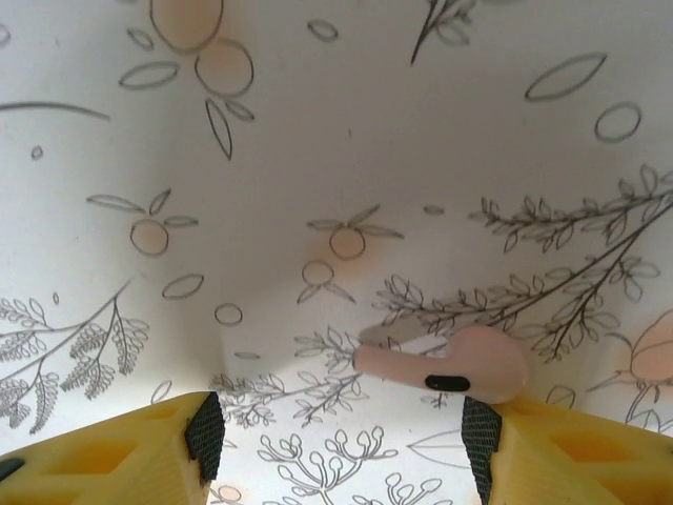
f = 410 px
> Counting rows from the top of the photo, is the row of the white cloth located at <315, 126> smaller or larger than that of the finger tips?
smaller
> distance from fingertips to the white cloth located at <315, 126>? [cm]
roughly 6.2cm
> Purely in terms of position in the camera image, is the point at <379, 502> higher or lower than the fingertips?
lower
